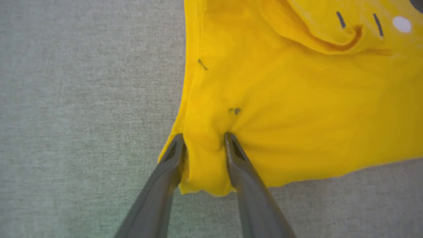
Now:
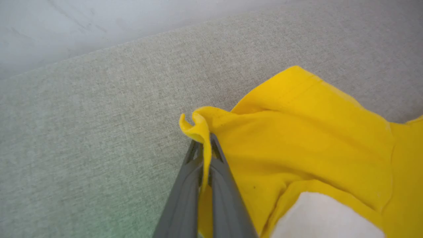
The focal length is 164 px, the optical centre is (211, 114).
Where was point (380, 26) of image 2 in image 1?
out of view
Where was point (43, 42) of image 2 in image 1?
out of view
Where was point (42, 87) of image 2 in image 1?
out of view
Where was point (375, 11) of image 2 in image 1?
out of view
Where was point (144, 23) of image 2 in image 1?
out of view
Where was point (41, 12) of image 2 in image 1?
out of view
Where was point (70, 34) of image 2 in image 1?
out of view
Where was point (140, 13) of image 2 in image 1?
out of view
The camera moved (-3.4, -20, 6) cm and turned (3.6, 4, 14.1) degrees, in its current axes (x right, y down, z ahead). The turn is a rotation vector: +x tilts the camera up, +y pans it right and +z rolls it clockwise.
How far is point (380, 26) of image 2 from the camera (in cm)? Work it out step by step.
Match in image 1: out of view, so can't triangulate
Depth by eye ≈ 17.7 cm
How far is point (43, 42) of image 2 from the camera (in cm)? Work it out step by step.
Match in image 1: out of view, so can't triangulate
Depth by eye ≈ 20.7 cm
